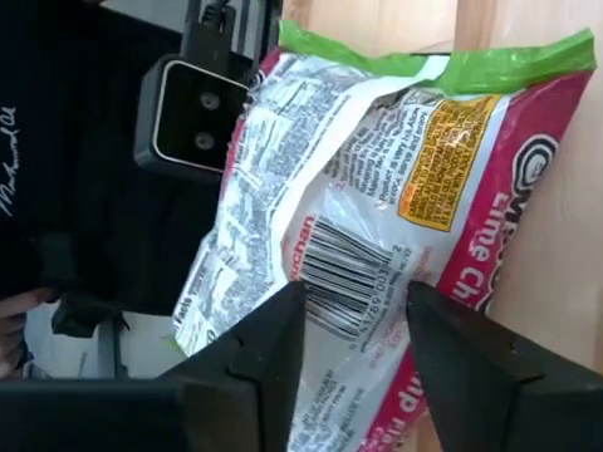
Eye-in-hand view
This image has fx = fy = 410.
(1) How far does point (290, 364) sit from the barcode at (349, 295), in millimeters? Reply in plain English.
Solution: roughly 21 mm
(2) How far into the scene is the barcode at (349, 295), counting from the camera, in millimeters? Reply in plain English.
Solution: 94 mm, roughly.
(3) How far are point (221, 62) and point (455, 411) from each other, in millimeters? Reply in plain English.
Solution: It's about 176 mm.
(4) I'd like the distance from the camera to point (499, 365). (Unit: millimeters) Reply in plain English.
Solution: 61 mm or so.
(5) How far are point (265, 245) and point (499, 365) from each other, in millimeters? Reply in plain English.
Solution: My estimate is 63 mm.
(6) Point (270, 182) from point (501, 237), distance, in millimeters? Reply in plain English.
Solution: Looks like 60 mm.
